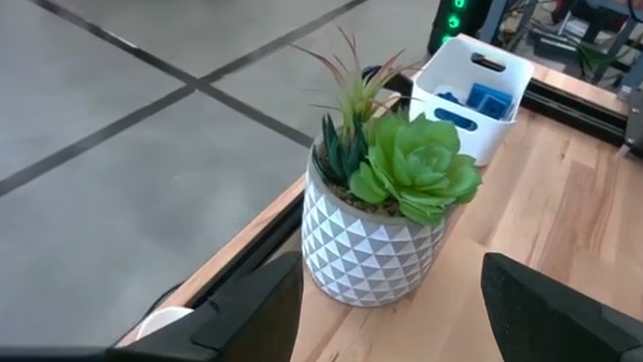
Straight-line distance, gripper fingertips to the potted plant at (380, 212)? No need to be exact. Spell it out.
one hundred ninety-six millimetres

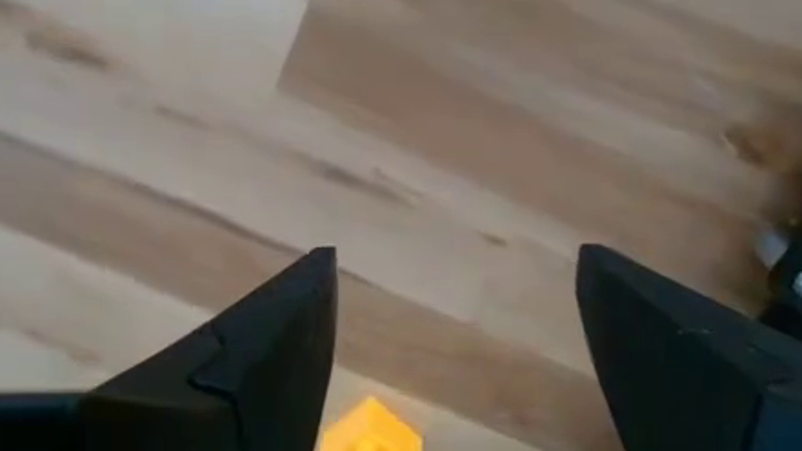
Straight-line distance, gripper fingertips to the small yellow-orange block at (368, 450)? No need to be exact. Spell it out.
one hundred sixty-four millimetres

